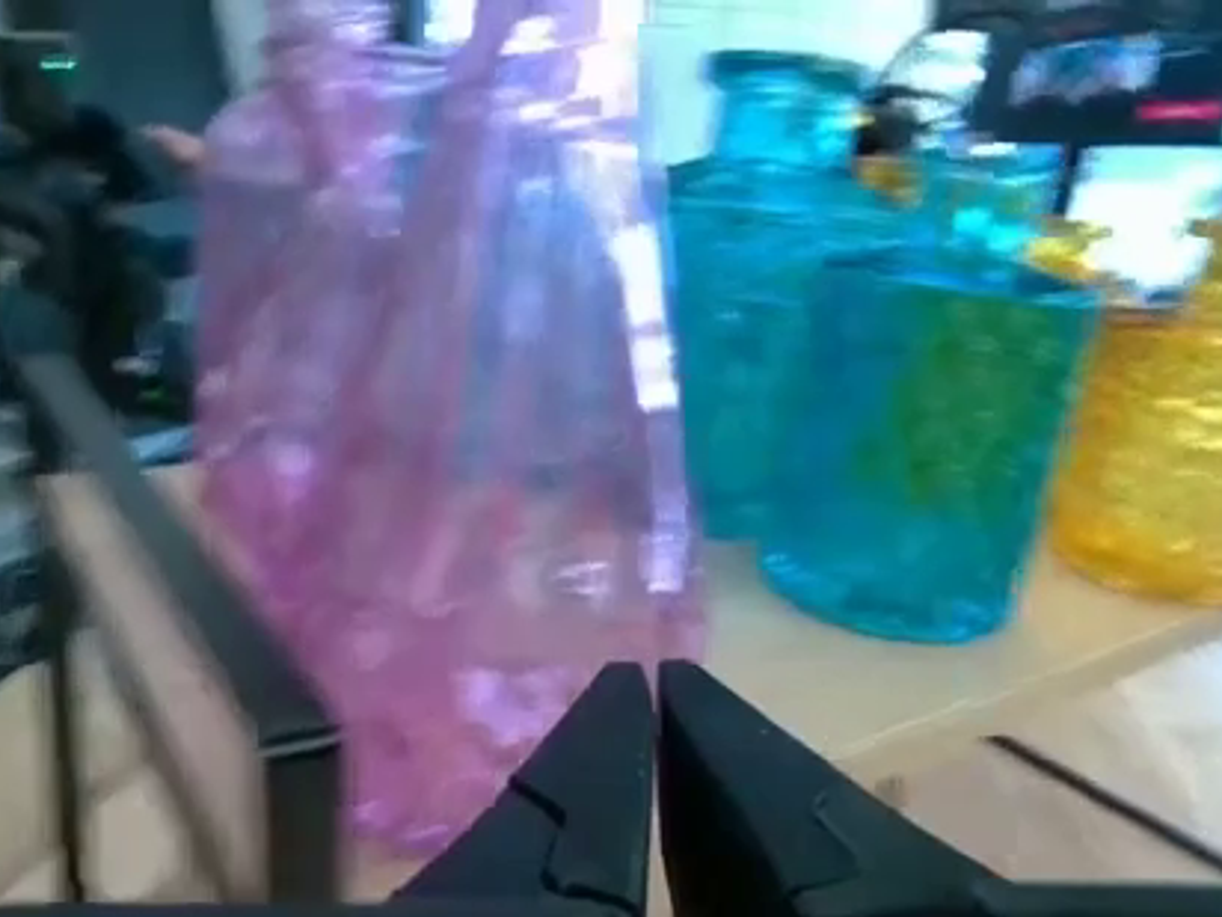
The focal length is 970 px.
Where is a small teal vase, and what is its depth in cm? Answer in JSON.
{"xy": [935, 390], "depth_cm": 20.7}
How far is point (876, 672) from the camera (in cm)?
20.9
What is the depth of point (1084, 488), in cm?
27.7
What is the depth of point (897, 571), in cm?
22.1
